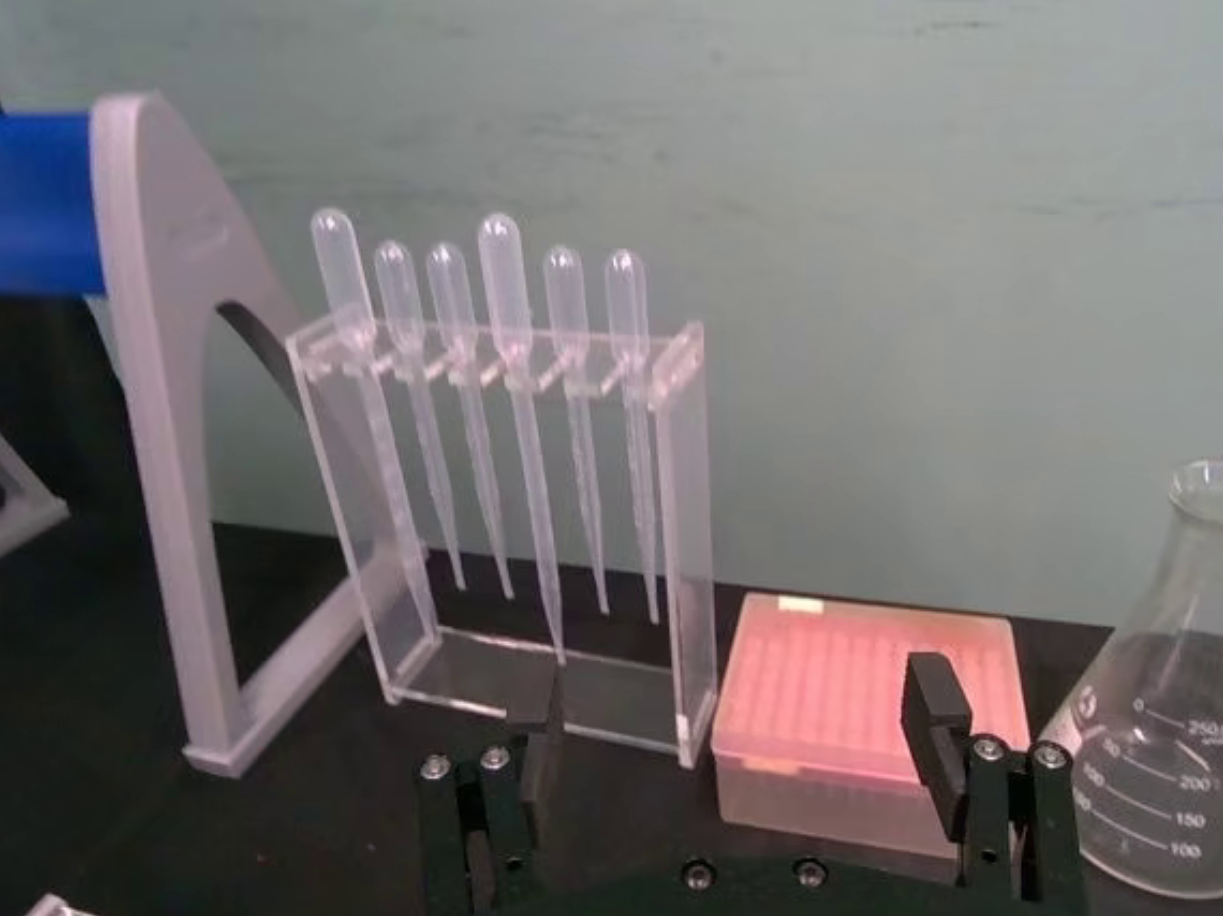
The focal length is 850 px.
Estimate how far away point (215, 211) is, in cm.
33.7
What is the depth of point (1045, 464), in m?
0.716
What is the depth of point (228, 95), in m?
0.724
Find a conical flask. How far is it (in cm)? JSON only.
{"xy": [1185, 721], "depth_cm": 28.1}
